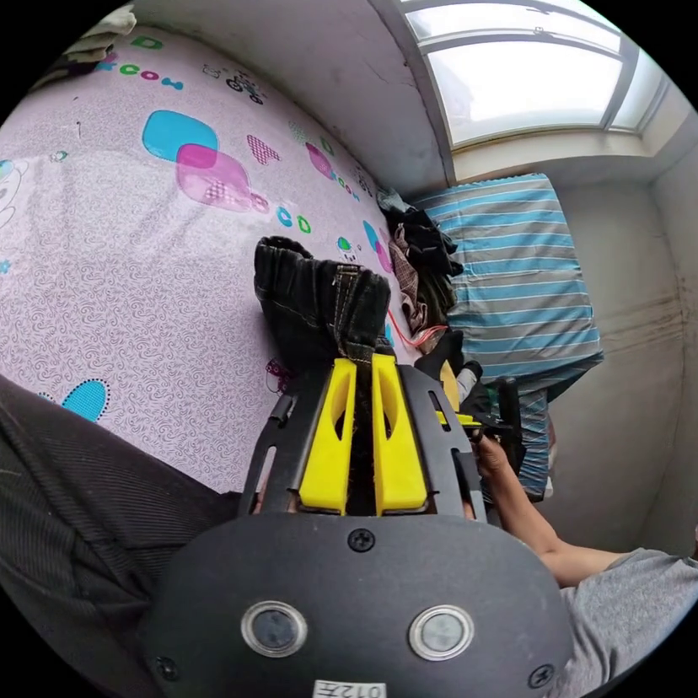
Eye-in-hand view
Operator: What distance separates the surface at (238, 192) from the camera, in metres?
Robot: Around 0.363 m.
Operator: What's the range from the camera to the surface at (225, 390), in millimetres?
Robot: About 286 mm.
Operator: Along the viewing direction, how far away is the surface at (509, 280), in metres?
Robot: About 1.263 m from the camera.
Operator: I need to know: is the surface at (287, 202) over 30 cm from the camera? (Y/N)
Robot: Y
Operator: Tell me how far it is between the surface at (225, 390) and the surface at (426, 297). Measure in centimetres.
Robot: The distance is about 104.3 cm.
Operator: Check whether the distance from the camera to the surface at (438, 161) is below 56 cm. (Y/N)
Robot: N
